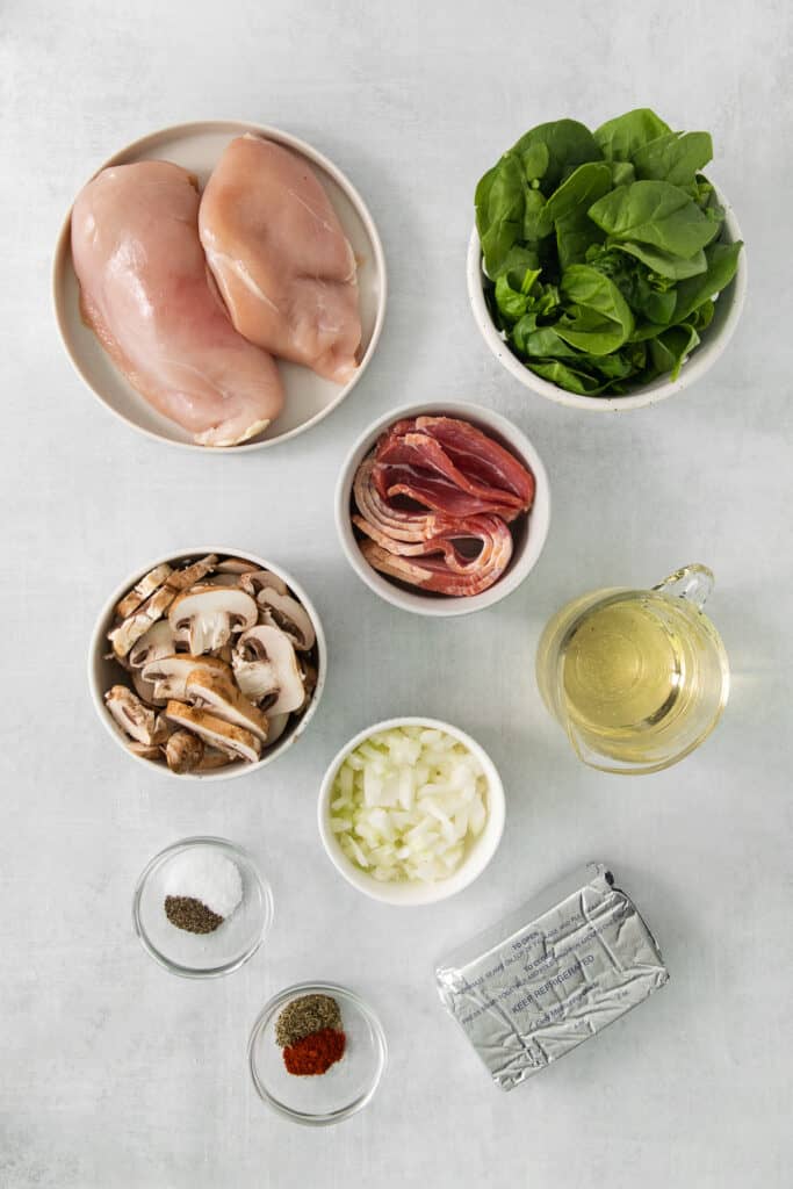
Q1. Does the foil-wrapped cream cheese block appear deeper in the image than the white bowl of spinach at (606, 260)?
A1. yes

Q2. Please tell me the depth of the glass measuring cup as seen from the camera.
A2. Somewhere near 33.5 inches.

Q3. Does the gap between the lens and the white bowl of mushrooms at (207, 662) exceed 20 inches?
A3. yes

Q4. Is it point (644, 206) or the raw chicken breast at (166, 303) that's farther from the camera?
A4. I'd go with the raw chicken breast at (166, 303).

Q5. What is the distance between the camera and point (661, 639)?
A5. It's roughly 33.4 inches from the lens.

